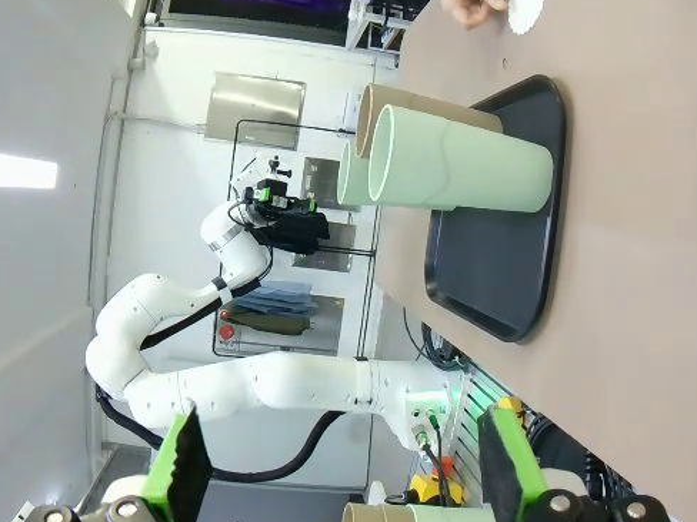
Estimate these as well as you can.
Of the spot at (x=492, y=30) and the spot at (x=229, y=375), which one is farther from the camera? Answer: The spot at (x=229, y=375) is deeper.
Say the depth of the spot at (x=259, y=74). Answer: 4.24 m or so.
What distance is the spot at (x=662, y=59) from the camera at? Answer: Estimated at 0.30 m.
Depth to the spot at (x=162, y=136), please. Answer: Depth: 4.14 m.
how far away is the spot at (x=70, y=76) from the camera in this shot Answer: I'd say 2.92 m.
Tell me how far it is between the spot at (x=162, y=136) and the spot at (x=662, y=59). Answer: Somewhere around 4.33 m.
Is the spot at (x=17, y=220) more than 1 m from where the picture was taken? Answer: Yes
Based on this photo, what's the distance between the spot at (x=259, y=74) and the spot at (x=492, y=30)? Answer: It comes to 3.97 m.
